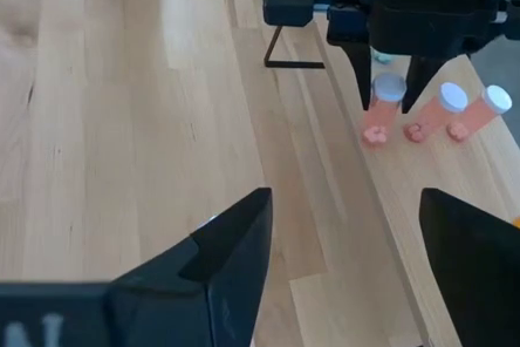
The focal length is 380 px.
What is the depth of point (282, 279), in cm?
39.6
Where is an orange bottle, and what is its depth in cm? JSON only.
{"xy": [389, 83], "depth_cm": 29.4}
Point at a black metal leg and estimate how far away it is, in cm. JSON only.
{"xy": [272, 63], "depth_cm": 54.8}
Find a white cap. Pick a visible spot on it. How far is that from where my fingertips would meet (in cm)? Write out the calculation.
Where the fingertips would meet: pixel (341, 206), depth ≈ 10.9 cm
White cap: pixel (498, 100), depth ≈ 33.2 cm
Forward = object depth - fingertip depth = 33.2 - 10.9 = 22.3 cm
Right of the fingertips ≈ 16.1 cm
Down from the fingertips ≈ -5.5 cm
Straight-line distance = √(forward² + right² + down²) = √(22.3² + 16.1² + (-5.5)²) = 28.0 cm
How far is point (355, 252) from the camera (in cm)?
44.0
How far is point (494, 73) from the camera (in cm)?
240.7
